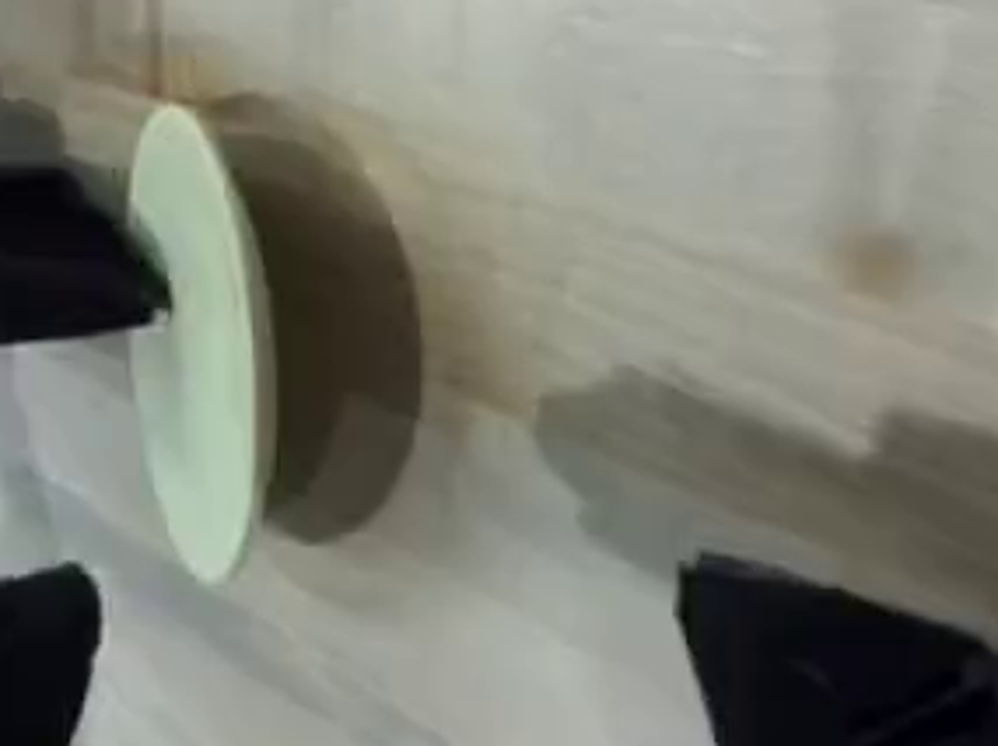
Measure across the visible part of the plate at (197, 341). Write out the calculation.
True size: about 11.3 cm
Edge pixels: (197, 113), (208, 582)
Size in the image = sqrt((208 - 197)^2 + (582 - 113)^2) = 469 px
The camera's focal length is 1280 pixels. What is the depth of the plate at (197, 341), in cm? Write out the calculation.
Distance = focal length * true size / size in the image = 1280 * 11.3 / 469 = 30.8 cm
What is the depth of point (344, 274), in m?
0.301
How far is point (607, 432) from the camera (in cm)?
25.7
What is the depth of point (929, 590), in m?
0.216
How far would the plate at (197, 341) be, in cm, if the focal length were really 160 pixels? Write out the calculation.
Distance = focal length * true size / size in the image = 160 * 11.3 / 469 = 3.9 cm
